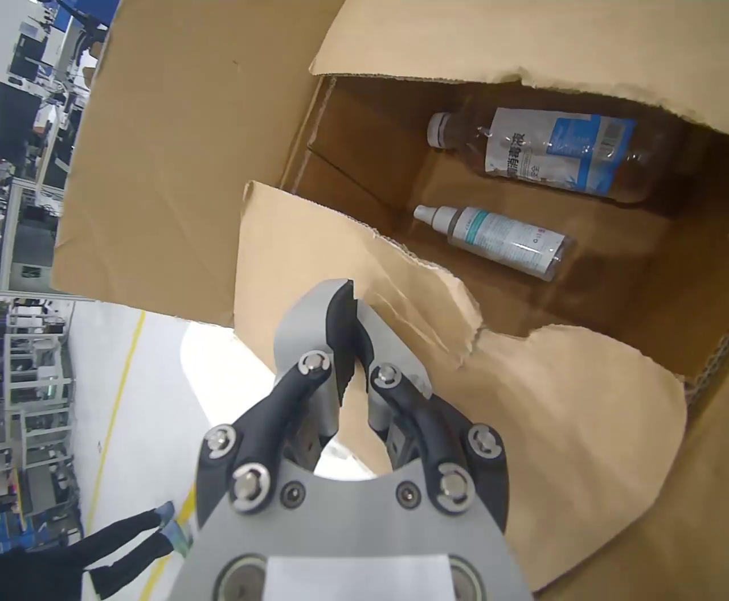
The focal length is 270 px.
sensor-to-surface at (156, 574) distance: 187.8 cm
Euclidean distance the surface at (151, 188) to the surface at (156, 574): 310.6 cm
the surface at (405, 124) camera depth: 25.1 cm
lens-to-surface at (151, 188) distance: 16.8 cm
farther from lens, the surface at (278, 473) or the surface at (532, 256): the surface at (532, 256)
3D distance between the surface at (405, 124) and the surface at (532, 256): 16.6 cm
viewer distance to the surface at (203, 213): 18.5 cm
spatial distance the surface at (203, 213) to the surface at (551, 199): 28.3 cm
